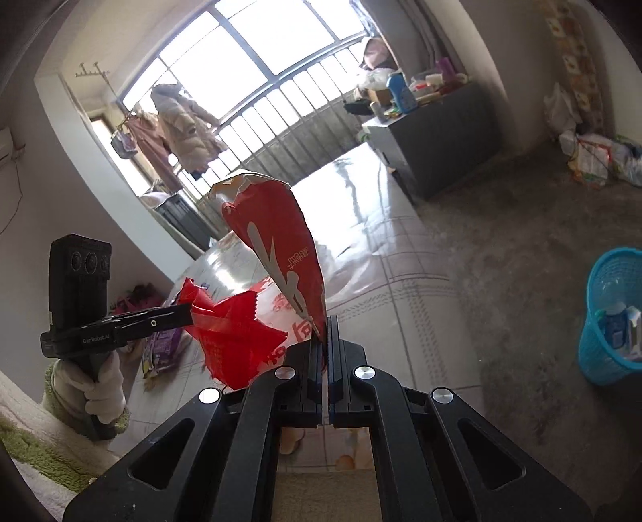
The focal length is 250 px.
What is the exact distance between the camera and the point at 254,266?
376 millimetres

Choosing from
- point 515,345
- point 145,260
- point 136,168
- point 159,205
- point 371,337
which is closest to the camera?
point 371,337

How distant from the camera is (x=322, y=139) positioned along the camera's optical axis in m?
2.133

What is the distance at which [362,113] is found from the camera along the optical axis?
5.209ft

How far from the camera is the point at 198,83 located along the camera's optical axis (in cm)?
172.8

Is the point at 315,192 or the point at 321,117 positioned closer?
the point at 315,192

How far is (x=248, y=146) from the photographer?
6.971 feet

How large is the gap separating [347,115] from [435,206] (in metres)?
1.558

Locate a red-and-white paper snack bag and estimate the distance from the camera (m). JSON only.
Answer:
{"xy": [280, 249], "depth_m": 0.095}

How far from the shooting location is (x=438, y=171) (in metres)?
0.989

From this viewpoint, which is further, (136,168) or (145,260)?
(136,168)

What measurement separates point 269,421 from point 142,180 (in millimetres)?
2688

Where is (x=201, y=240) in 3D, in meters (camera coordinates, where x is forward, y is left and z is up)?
(1.643, 0.941, 0.183)

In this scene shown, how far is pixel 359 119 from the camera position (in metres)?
2.019

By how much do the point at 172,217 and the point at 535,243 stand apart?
2.033 meters

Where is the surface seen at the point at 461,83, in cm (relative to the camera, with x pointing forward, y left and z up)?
(79.8, -63.1, 85.9)

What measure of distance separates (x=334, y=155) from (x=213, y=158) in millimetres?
1137

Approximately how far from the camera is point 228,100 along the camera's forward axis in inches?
74.28
